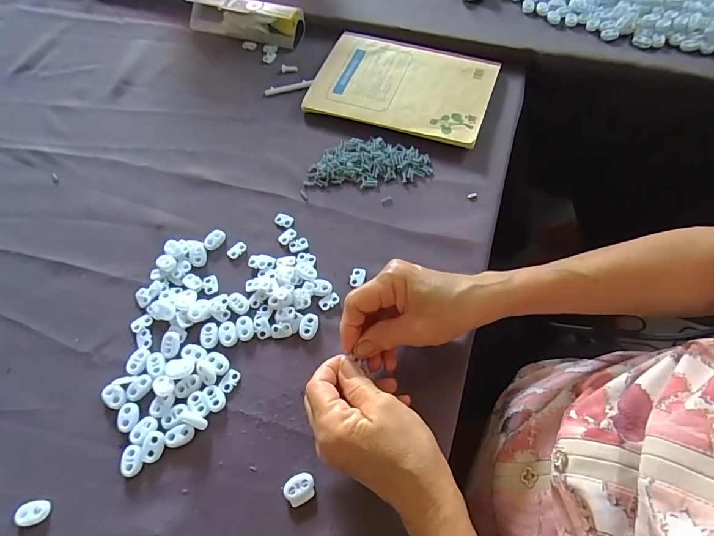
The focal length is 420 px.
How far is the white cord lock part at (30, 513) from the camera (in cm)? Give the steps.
Opposite edges: (13, 519), (51, 507)
True size: about 2.9 cm
Size in the image = sqrt((51 - 13)^2 + (519 - 507)^2) = 40 px
Distance = focal length * true size / size in the image = 420 * 2.9 / 40 = 30.4 cm
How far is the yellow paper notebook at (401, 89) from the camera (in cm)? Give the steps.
Opposite edges: (319, 69), (487, 106)
True size: about 20.4 cm
Size in the image = sqrt((487 - 319)^2 + (106 - 69)^2) = 172 px
Distance = focal length * true size / size in the image = 420 * 20.4 / 172 = 49.8 cm
